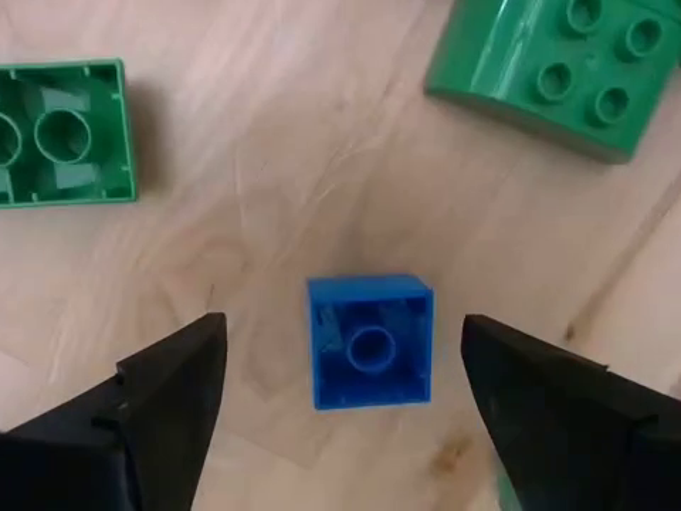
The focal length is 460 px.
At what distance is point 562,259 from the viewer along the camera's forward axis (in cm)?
15.0

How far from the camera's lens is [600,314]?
6.17 inches

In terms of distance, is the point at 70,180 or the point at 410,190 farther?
the point at 410,190

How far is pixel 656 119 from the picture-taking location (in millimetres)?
144

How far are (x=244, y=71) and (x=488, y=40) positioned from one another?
0.204 ft

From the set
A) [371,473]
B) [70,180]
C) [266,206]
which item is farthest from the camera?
[371,473]

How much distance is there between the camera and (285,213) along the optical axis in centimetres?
13.3

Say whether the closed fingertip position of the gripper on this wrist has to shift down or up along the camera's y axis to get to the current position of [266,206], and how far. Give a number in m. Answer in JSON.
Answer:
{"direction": "up", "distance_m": 0.034}

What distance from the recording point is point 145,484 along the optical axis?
6.3 cm

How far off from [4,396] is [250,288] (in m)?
0.083

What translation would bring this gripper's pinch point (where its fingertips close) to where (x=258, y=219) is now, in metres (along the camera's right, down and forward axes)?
(-0.024, -0.031, 0.022)

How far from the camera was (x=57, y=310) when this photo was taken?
128 millimetres

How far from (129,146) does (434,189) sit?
0.085m

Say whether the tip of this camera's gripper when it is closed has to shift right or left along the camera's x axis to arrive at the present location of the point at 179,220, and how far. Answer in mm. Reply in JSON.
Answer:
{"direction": "left", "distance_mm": 46}

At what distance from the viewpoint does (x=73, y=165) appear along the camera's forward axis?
0.364 feet

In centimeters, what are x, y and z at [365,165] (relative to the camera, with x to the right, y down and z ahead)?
(0.7, -2.6, 13.4)

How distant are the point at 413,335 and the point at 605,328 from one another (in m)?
0.074

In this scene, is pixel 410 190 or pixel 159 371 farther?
pixel 410 190

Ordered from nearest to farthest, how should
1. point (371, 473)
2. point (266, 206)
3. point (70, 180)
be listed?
point (70, 180) < point (266, 206) < point (371, 473)

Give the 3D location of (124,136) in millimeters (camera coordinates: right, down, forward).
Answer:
(-54, -30, 110)

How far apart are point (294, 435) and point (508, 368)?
3.35 inches

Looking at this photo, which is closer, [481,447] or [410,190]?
[410,190]

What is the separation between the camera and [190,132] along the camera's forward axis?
12.4 cm

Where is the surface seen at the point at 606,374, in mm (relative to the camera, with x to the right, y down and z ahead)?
(44, 20, 80)

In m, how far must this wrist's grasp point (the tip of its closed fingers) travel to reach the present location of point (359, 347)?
0.017

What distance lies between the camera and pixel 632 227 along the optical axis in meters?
0.151
